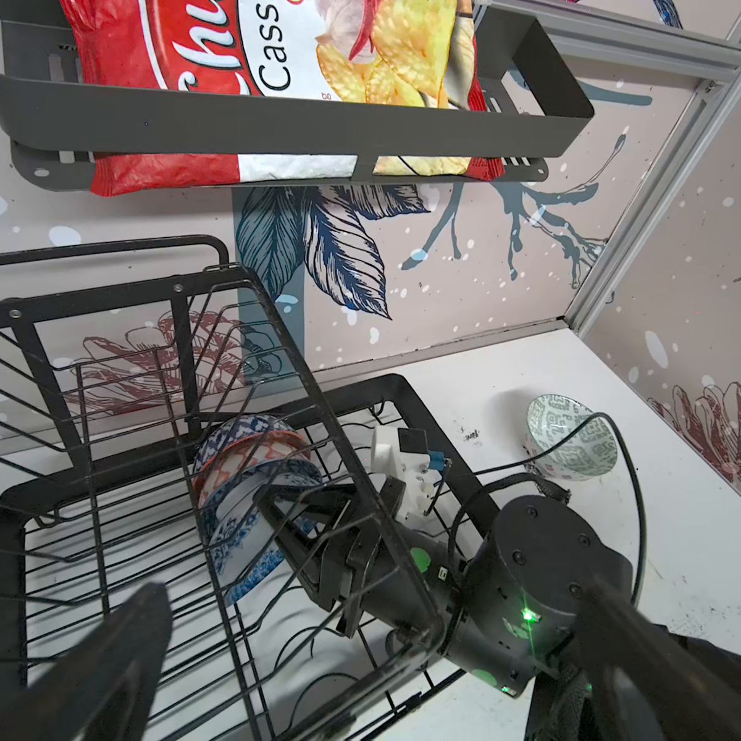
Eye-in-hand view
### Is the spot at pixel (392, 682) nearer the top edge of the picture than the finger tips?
No.

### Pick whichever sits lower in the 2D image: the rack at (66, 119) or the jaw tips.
In the 2D image, the jaw tips appear lower than the rack at (66, 119).

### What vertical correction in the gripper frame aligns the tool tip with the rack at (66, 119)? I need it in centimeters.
It's 9.5 centimeters up in the gripper's frame.

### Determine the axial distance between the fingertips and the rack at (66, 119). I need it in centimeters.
That'd be 16.5 centimeters.

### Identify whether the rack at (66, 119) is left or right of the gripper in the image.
I'm going with left.

